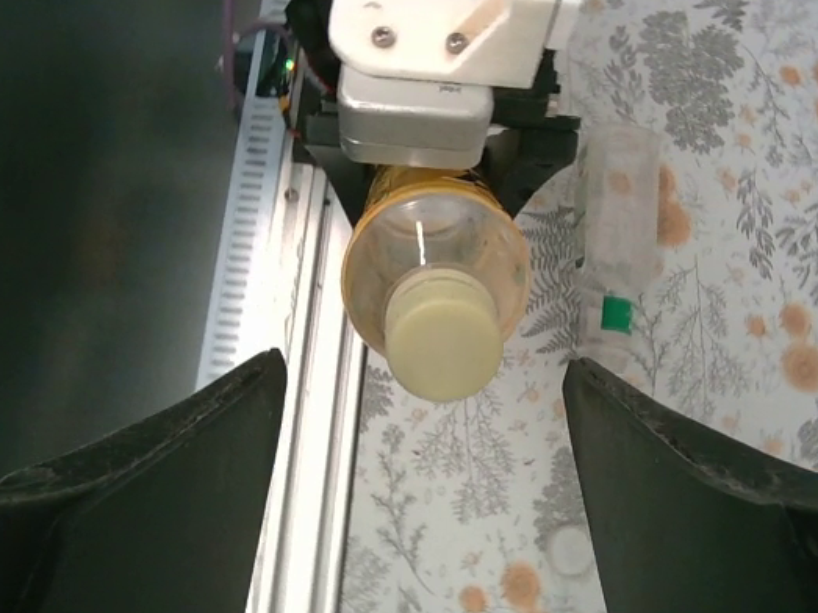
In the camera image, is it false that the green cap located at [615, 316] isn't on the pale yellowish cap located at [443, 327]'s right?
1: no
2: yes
2
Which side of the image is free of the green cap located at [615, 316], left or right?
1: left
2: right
1
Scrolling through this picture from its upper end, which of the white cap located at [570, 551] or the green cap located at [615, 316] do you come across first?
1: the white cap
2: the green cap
2
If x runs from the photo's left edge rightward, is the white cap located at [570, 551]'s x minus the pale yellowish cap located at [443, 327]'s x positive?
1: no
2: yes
2
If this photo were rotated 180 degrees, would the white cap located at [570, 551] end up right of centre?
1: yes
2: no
2
